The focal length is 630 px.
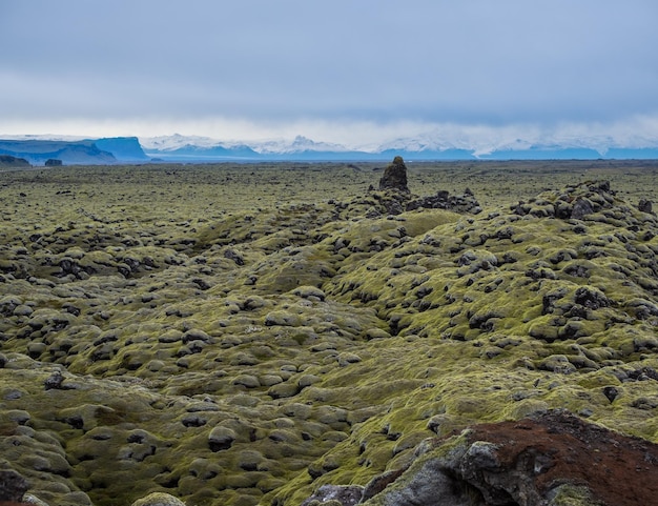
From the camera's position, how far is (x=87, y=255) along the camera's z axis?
73.0m

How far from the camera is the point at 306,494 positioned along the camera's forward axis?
23.2m

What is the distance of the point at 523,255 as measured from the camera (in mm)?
53031

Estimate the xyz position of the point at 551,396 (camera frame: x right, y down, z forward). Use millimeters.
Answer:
(9371, 6026, 26609)

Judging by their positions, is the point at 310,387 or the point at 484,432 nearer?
the point at 484,432

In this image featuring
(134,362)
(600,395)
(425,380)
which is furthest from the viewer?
(134,362)

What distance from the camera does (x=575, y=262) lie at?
48.1 metres

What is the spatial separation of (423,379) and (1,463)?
20033 mm

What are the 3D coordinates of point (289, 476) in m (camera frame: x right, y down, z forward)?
(-1.66, 9.38, 26.56)

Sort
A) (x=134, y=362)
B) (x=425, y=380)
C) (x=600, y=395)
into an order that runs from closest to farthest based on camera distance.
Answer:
(x=600, y=395) → (x=425, y=380) → (x=134, y=362)

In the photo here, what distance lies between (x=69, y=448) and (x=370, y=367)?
1664 centimetres

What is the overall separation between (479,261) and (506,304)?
31.8ft

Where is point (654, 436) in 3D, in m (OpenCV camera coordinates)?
(11.68, 6.56, 22.66)

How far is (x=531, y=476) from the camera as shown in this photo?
43.9ft

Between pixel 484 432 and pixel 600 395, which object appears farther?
pixel 600 395

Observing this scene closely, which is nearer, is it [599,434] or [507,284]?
[599,434]

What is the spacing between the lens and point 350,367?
1484 inches

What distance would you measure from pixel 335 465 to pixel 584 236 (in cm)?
3808

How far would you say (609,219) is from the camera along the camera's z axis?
60156 mm

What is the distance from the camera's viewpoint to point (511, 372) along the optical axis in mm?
32062

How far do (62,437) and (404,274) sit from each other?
32.9 metres

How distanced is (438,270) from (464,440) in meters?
39.5

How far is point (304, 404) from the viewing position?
32.9 metres
